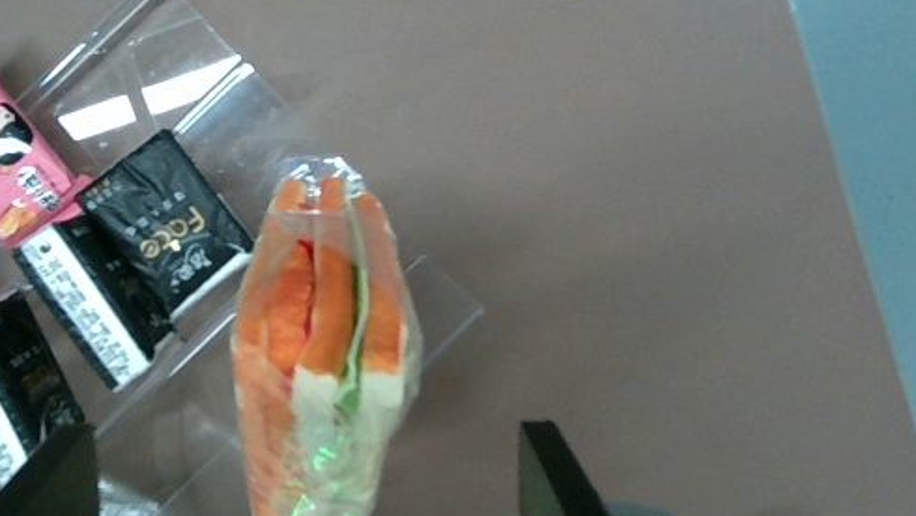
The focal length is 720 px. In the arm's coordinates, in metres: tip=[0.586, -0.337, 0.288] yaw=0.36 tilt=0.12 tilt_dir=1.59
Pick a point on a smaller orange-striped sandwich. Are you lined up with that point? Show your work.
Smaller orange-striped sandwich: at (320, 361)
Going straight down, the gripper lands at: (318, 373)
Error right in the image: about 0.001 m
Error up in the image: about 0.003 m
Image right, in the arm's axes = (cos(yaw), sin(yaw)) = (cos(0.36), sin(0.36)) = (0.936, 0.352)
Image up, in the arm's axes = (-sin(yaw), cos(yaw)) = (-0.352, 0.936)
Move = error right * image right + error up * image up = 0.001 * (0.936, 0.352) + 0.003 * (-0.352, 0.936) = (0.000, 0.003) m
Goal = tip + move = (0.586, -0.337) + (0.000, 0.003) = (0.586, -0.334) m
Distance to move = sqrt(0.000^2 + 0.003^2) = 0.003 m
Lined up (within 0.02 m)? 0.003 < 0.02, so yes
